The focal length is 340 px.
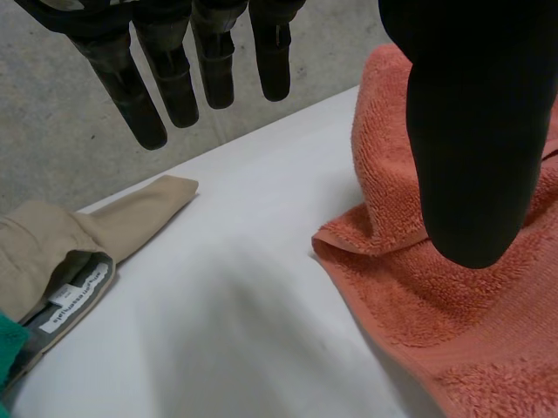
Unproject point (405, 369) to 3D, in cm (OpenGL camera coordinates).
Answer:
(5.9, -7.4, -16.0)

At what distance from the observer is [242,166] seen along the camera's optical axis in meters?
0.497

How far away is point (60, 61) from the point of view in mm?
512

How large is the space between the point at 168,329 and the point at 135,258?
12.9 centimetres

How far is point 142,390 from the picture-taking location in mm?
199

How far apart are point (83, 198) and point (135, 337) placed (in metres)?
0.426

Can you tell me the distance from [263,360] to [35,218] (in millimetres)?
291

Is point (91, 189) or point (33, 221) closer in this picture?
point (33, 221)

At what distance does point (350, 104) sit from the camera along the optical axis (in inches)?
25.07

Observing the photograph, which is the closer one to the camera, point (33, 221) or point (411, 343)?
point (411, 343)

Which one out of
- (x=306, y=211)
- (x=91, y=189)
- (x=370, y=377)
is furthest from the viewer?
(x=91, y=189)

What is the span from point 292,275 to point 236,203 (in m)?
0.160

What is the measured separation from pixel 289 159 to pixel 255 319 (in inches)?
11.01

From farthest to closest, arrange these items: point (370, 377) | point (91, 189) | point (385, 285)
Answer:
point (91, 189) > point (385, 285) > point (370, 377)

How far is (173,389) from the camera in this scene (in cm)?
19.3

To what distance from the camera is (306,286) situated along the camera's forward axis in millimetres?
235

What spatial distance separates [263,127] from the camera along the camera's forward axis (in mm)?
692

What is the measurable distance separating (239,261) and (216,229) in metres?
0.072

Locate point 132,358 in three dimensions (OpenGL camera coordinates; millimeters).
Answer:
(-98, -97, -225)

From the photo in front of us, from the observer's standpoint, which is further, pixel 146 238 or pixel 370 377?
pixel 146 238

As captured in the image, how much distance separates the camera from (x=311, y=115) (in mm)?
660

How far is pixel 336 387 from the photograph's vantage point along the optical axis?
16.7cm

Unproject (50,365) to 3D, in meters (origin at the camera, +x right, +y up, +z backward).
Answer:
(-0.164, -0.110, -0.242)
